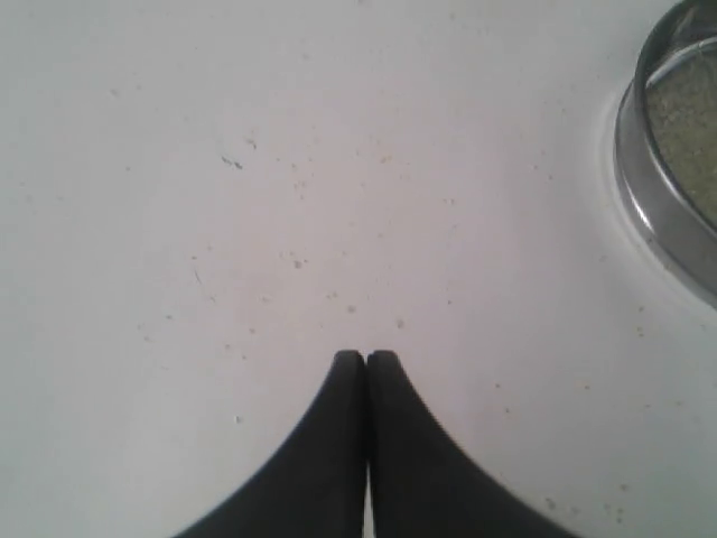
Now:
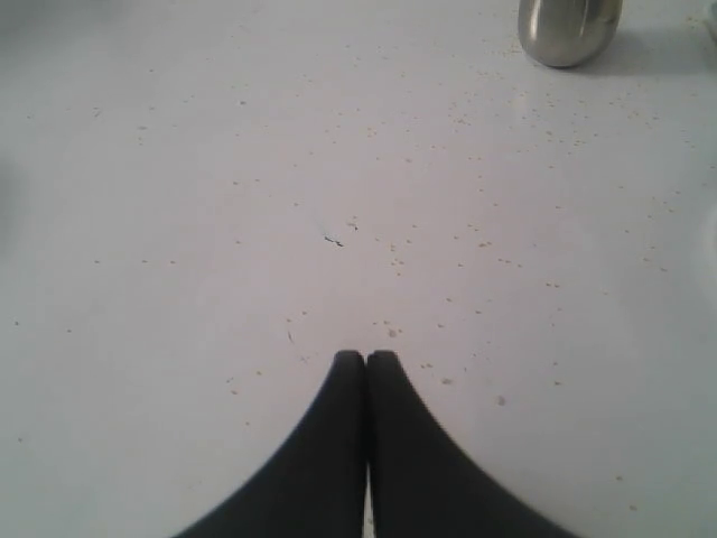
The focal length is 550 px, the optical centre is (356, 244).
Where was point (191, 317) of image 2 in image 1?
[88, 261]
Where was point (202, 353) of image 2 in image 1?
[106, 300]
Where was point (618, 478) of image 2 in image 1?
[497, 383]
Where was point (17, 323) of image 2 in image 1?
out of view
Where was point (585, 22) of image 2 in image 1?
out of view
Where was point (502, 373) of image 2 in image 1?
[401, 296]
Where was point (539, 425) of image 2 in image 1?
[432, 342]
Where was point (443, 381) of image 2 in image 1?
[348, 309]
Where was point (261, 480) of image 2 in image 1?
on the gripper
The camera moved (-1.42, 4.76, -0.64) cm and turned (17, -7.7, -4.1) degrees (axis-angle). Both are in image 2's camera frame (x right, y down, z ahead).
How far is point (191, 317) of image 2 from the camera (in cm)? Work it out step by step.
In image 1: (88, 261)
Lens distortion: small
Without the rotation = (88, 261) rotated by (-17, 7.7, 4.1) degrees = (158, 408)
Shift in y = 408 - 317 = 91 px
Pixels from centre = 408 - 244 = 164 px
Depth = (focal length × move down - pixels from centre × move ahead) / shift = (550 × 4.76 - 164 × (-0.64)) / 91 = (2618 - (-104.96)) / 91 = 2722.96 / 91 = 29.9 cm
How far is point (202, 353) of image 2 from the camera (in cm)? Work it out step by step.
In image 1: (106, 300)
Lens distortion: small
Without the rotation = (106, 300) rotated by (-17, 7.7, 4.1) degrees = (167, 451)
Shift in y = 451 - 353 = 98 px
Pixels from centre = 451 - 244 = 207 px
Depth = (focal length × move down - pixels from centre × move ahead) / shift = (550 × 4.76 - 207 × (-0.64)) / 98 = (2618 - (-132.48)) / 98 = 2750.48 / 98 = 28.1 cm
